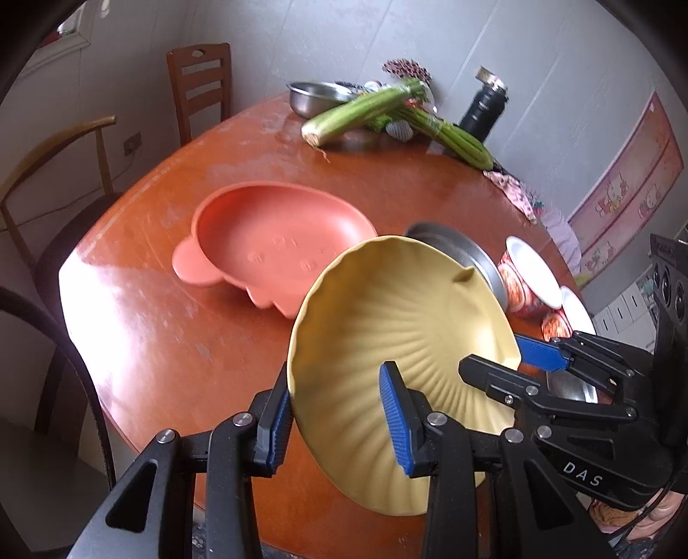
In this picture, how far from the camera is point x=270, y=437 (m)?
That's 0.072 m.
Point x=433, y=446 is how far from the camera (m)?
It's about 0.070 m away.
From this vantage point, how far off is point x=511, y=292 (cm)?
That's 26.7 cm.
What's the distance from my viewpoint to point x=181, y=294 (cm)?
Somewhere near 17.3 cm.
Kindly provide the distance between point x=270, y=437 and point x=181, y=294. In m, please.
approx 0.149 m
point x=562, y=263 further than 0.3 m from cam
yes
